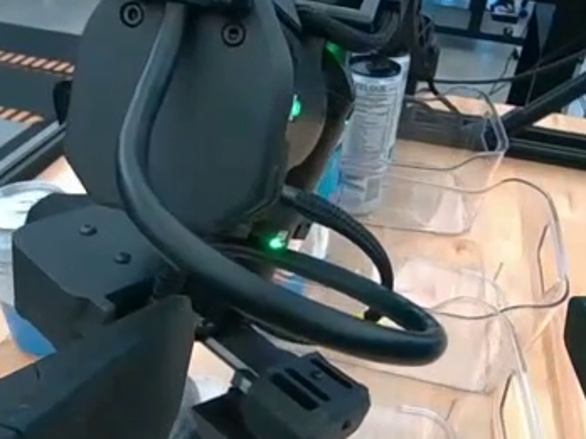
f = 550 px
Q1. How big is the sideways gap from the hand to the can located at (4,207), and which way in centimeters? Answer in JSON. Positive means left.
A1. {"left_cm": 22.9}

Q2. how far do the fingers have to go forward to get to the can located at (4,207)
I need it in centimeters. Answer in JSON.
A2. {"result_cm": 24.5}

